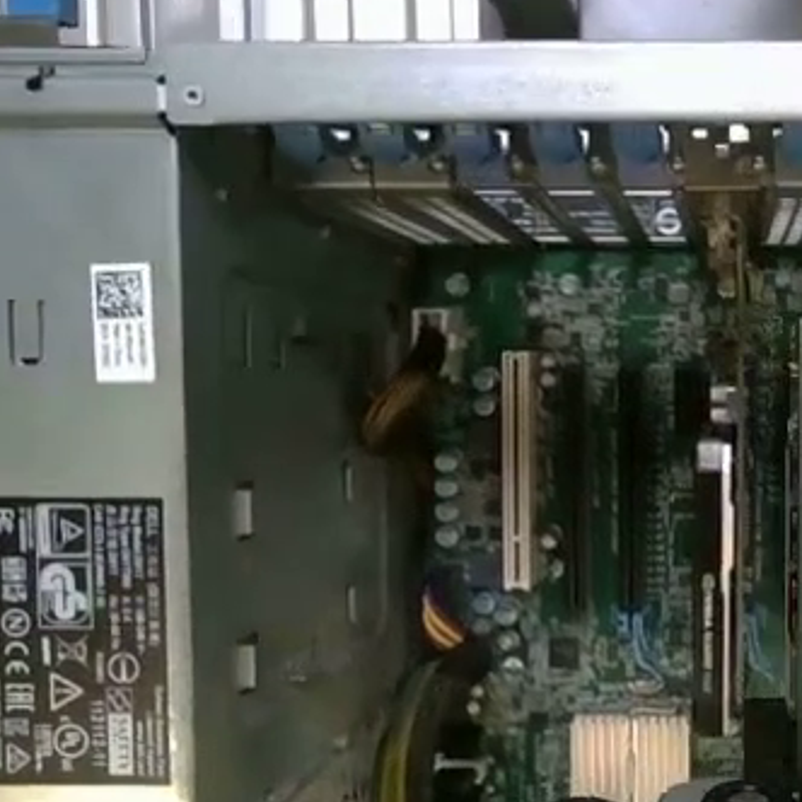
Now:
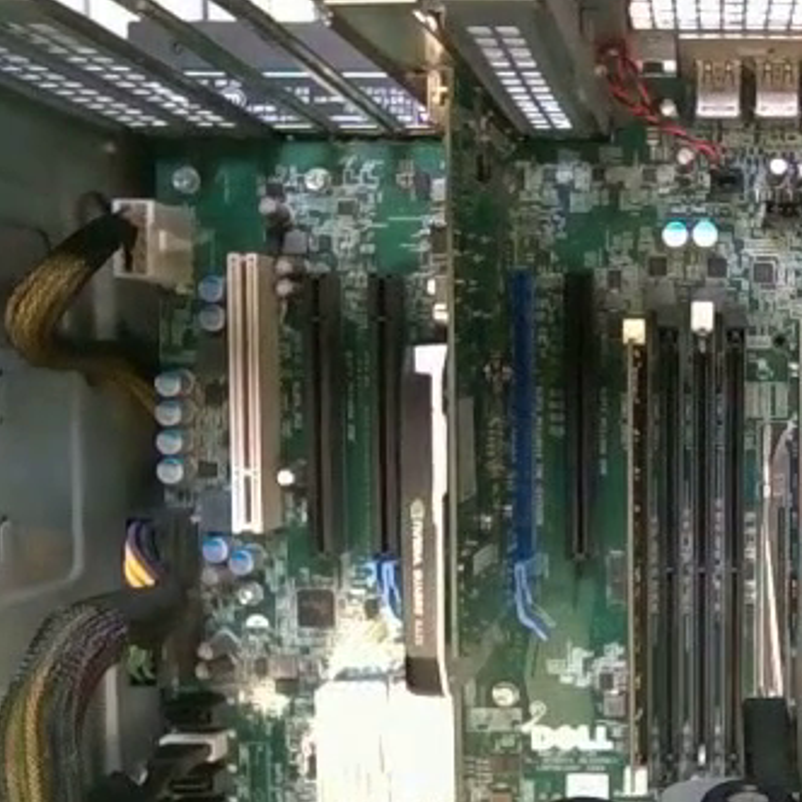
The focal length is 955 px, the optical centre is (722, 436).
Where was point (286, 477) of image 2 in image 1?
[549, 541]
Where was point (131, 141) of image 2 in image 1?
[415, 254]
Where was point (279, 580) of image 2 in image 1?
[532, 629]
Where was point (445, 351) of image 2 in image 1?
[731, 449]
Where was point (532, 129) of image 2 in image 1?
[763, 243]
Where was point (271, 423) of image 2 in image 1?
[532, 494]
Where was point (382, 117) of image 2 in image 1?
[635, 233]
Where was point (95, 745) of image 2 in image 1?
hidden
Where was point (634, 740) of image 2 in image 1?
out of view
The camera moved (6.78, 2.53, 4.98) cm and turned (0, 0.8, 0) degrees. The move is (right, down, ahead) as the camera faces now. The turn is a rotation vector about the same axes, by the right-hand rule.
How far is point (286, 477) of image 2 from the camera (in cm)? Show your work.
In image 1: (549, 541)
Lens distortion: small
With the camera's turn undone = (549, 541) rotated by (0, -0.8, 0) degrees = (535, 541)
Shift in x = 535 - 286 = 249 px
Pixels from centre = 535 - 722 = -187 px
Depth = (focal length * move right - pixels from centre * move ahead) / shift = (955 * 6.78 - (-187) * 4.98) / 249 = (6474.9 - (-931.26)) / 249 = 7406.16 / 249 = 29.7 cm
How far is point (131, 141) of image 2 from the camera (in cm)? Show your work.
In image 1: (415, 254)
Lens distortion: too large to triangulate
Depth by eye ~ 29.2 cm
